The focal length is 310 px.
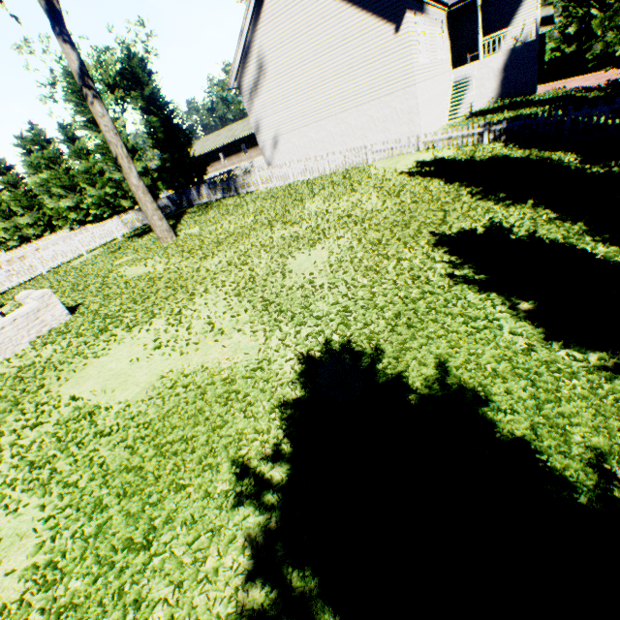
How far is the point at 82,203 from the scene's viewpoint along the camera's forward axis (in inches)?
1427

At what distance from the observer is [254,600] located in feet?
8.55

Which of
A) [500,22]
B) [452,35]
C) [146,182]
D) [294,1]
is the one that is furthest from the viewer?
[146,182]

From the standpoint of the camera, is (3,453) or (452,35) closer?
(3,453)

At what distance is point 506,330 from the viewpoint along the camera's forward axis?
462 centimetres

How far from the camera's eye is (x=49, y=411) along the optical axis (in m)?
5.34

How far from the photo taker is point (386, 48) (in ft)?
48.0

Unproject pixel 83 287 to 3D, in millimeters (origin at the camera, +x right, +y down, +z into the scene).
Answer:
(-9150, -921, 12539)

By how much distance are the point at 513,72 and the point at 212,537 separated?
28.4 meters

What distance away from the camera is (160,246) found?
48.5 feet

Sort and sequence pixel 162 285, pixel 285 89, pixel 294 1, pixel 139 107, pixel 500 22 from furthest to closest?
pixel 139 107 → pixel 500 22 → pixel 285 89 → pixel 294 1 → pixel 162 285

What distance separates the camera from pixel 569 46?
26.6 meters

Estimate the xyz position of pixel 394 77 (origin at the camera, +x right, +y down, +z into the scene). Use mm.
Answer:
(4129, -11303, 15102)

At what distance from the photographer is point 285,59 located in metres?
16.9

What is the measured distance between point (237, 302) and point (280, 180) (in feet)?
55.1

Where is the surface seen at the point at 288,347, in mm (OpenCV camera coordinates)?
(-375, 642, 5336)

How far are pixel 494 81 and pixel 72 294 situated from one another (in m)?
27.6

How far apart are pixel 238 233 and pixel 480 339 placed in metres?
9.39

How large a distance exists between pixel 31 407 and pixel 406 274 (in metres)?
7.57

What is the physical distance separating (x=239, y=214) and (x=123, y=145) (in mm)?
5421

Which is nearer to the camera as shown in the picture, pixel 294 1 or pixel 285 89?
pixel 294 1

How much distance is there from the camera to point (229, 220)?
48.2 feet

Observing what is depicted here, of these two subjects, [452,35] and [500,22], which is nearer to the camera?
[500,22]
